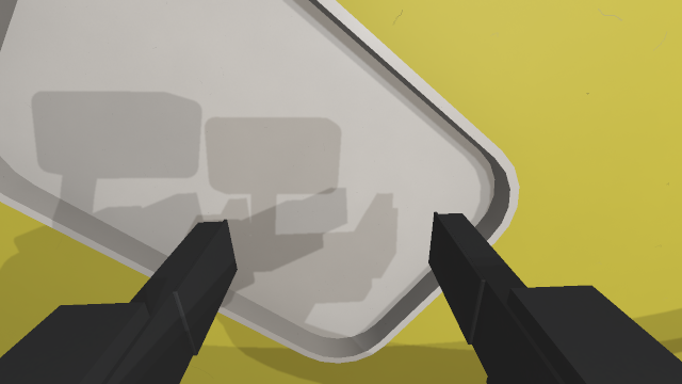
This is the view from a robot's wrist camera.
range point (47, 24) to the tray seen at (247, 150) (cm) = 11
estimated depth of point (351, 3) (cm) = 15
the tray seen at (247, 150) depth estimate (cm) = 17
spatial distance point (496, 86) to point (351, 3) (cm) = 9
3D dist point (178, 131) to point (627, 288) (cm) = 34
